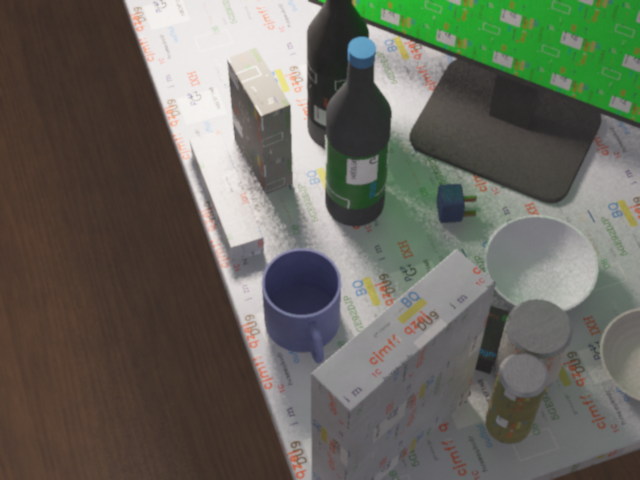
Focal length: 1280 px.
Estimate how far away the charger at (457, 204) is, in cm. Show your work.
Actual size ≈ 4.7 cm
Endpoints: (457, 184), (457, 221)
Size in the image = 221 - 184 = 37 px
Depth = focal length · actual size / size in the image = 1280 · 4.7 / 37 = 162.6 cm
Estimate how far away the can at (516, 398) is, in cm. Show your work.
Actual size ≈ 5.1 cm
Endpoints: (493, 392), (539, 405)
Size in the image = √((539 - 493)² + (405 - 392)²) = 48 px
Depth = focal length · actual size / size in the image = 1280 · 5.1 / 48 = 136.0 cm
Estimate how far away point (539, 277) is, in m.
1.570
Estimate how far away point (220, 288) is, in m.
2.423
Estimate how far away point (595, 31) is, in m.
1.463
